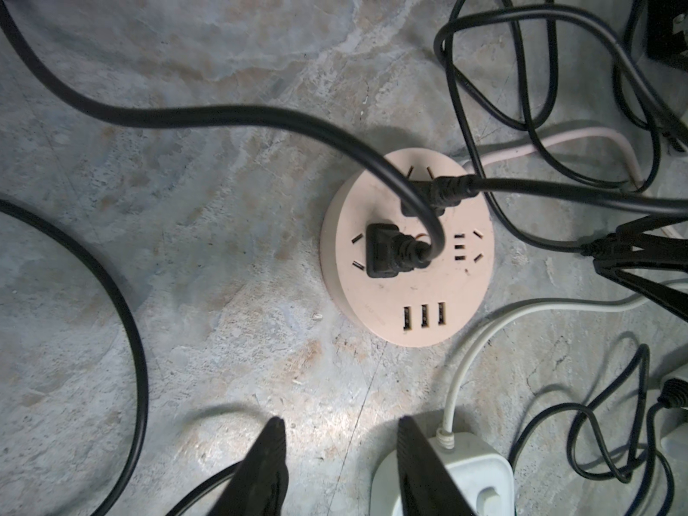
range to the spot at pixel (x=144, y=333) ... 146 millimeters
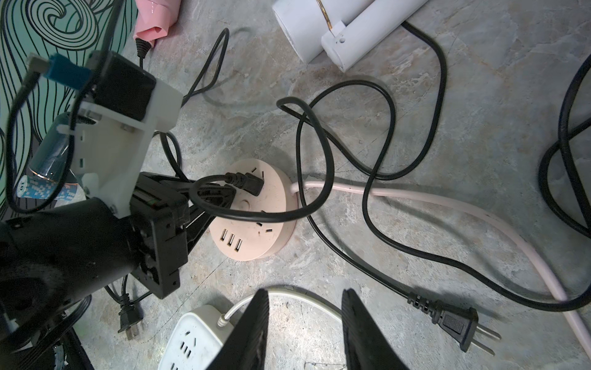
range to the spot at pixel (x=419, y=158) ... 199 millimeters
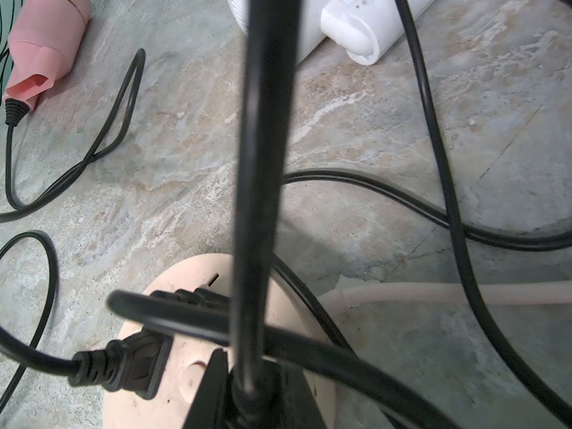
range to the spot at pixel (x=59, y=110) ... 313 millimeters
